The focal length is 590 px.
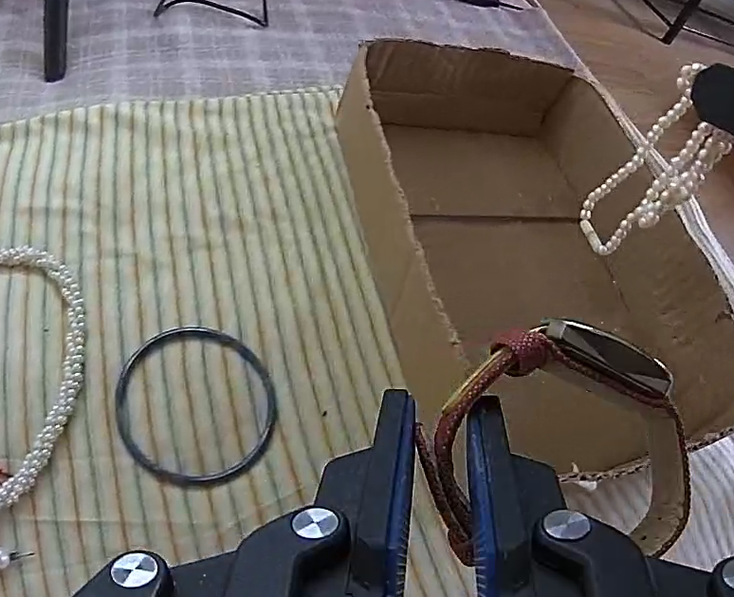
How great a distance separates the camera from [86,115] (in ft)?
0.979

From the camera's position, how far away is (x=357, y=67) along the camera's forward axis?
29.7 centimetres

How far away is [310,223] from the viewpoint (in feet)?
1.000

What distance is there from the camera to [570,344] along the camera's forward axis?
0.109m

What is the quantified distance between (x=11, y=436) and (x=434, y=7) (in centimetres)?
47.4

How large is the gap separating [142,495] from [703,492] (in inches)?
11.06

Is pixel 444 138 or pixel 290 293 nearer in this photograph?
pixel 290 293

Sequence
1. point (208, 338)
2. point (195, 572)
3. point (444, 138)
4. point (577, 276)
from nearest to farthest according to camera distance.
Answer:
point (195, 572) < point (208, 338) < point (577, 276) < point (444, 138)

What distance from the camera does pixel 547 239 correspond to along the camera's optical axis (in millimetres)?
344

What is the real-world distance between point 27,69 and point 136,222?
160 millimetres

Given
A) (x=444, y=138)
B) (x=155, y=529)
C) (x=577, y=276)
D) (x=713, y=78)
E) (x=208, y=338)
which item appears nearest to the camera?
(x=713, y=78)

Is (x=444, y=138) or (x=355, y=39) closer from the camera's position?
(x=444, y=138)

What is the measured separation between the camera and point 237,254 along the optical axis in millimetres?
283

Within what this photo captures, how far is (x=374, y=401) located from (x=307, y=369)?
0.108 feet

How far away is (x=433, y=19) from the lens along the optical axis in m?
0.472

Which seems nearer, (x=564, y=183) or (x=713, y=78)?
(x=713, y=78)

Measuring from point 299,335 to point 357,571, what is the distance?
7.69 inches

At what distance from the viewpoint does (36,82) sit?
31.4 cm

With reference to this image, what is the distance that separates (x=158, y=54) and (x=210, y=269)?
0.589ft

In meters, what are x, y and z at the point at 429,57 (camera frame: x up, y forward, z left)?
(0.145, 0.330, -0.035)

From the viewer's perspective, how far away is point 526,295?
315 millimetres

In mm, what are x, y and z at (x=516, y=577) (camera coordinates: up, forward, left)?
(-39, 72, -19)

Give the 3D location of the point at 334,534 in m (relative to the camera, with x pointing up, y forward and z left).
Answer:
(-0.033, 0.078, 0.005)
